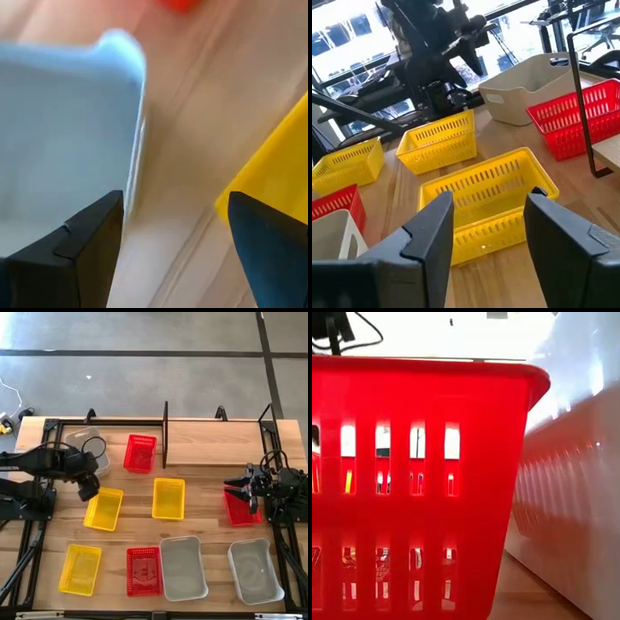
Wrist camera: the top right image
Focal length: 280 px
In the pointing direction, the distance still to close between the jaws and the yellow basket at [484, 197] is 10 inches.
